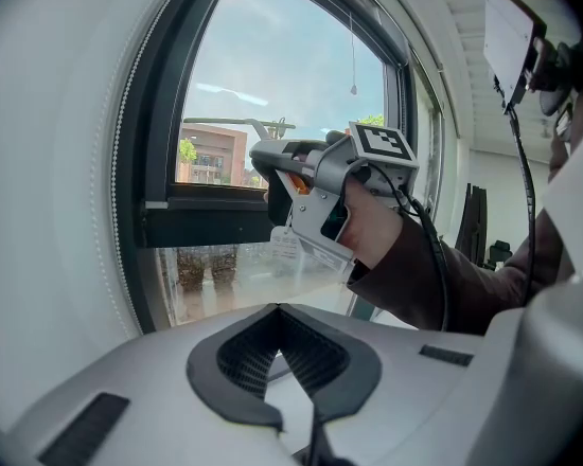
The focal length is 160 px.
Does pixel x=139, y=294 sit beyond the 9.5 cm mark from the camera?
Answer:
Yes.
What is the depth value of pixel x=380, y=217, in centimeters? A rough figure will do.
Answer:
Estimated at 15 cm.
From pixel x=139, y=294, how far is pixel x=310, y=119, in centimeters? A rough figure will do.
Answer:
Around 54 cm.
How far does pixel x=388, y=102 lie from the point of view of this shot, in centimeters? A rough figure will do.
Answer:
Approximately 58 cm.
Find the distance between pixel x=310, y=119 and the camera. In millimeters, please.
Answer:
Around 384 mm.
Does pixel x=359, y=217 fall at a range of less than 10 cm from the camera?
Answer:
No.
